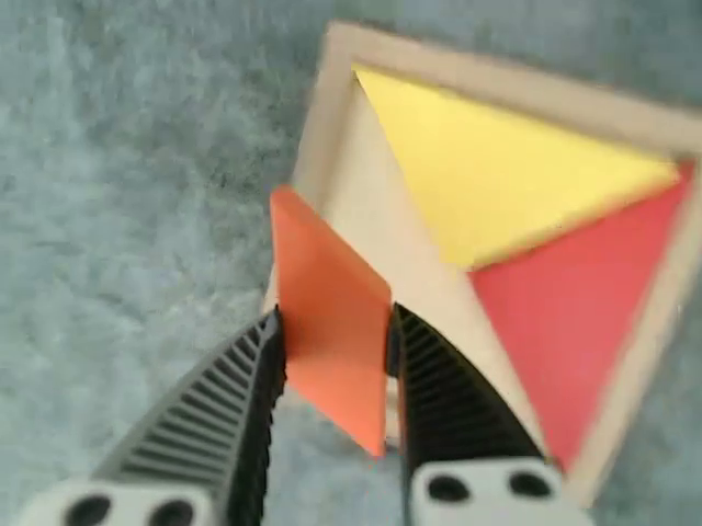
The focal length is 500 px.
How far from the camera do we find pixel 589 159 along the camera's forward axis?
0.136m

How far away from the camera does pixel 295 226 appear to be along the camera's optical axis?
114 millimetres

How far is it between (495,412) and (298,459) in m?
0.108

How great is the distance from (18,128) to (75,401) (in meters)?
0.104

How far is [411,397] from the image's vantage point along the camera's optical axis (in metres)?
0.094

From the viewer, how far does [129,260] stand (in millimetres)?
181

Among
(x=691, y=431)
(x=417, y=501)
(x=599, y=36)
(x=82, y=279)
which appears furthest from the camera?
(x=82, y=279)

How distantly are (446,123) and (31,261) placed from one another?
0.158 meters

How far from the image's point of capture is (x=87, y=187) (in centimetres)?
17.7

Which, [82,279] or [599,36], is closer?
[599,36]

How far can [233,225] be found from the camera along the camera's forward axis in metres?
0.171

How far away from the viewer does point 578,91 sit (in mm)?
132

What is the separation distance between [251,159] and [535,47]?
0.296 ft

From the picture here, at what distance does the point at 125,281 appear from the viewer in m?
0.183

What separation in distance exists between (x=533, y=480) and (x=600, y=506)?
0.382 feet

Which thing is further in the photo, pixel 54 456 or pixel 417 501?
pixel 54 456

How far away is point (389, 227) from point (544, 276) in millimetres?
48

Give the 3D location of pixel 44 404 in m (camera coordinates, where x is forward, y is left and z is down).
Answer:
(0.200, 0.118, 0.059)

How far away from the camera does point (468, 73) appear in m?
0.135

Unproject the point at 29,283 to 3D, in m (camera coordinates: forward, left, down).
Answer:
(0.189, 0.117, 0.010)

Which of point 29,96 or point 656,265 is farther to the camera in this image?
point 29,96

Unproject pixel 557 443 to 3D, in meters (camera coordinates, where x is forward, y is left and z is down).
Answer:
(0.159, -0.069, 0.059)

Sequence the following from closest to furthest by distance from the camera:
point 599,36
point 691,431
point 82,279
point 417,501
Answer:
point 417,501
point 599,36
point 691,431
point 82,279
